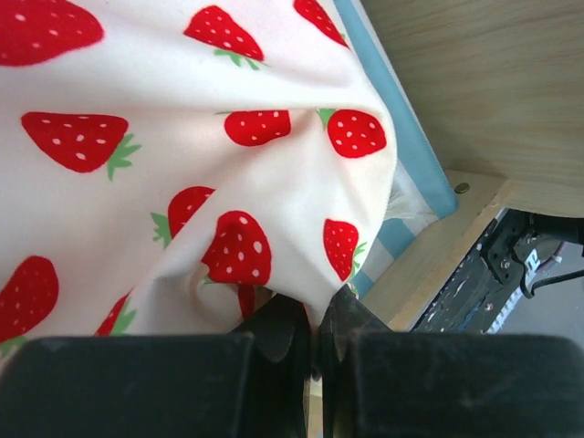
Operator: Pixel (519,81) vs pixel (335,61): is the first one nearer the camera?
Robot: no
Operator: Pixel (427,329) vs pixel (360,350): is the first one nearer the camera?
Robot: no
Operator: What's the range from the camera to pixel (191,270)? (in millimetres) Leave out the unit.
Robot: 99
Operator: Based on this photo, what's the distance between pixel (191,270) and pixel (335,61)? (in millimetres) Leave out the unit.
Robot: 77
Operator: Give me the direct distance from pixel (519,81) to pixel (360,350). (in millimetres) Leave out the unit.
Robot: 202
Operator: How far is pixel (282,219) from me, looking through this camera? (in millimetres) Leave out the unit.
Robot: 100
